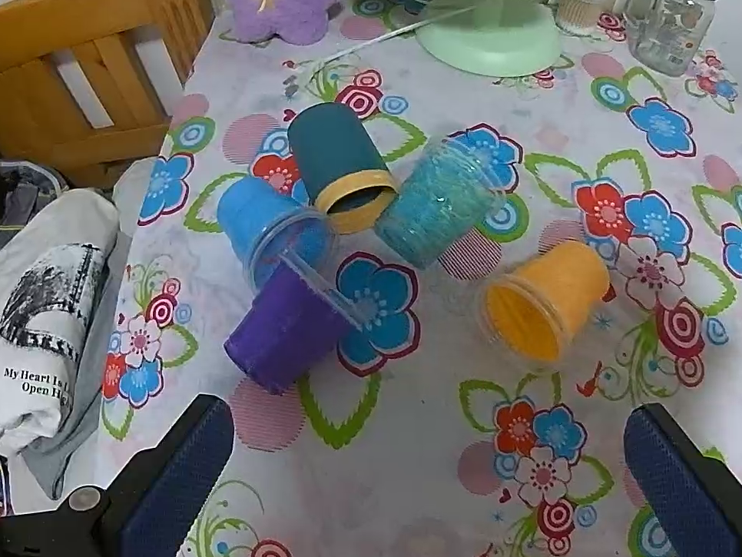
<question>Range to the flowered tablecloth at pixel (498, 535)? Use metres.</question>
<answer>I'd say 0.281m.</answer>
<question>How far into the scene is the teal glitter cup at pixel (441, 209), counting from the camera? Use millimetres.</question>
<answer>About 334mm.</answer>
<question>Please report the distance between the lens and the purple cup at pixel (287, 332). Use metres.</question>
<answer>0.285m, roughly.</answer>
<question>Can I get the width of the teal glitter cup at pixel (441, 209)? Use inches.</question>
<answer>Somewhere near 2.3in.</answer>
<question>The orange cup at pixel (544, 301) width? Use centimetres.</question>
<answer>Around 6.2cm across.</answer>
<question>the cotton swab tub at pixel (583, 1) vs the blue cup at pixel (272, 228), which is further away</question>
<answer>Probably the cotton swab tub.</answer>
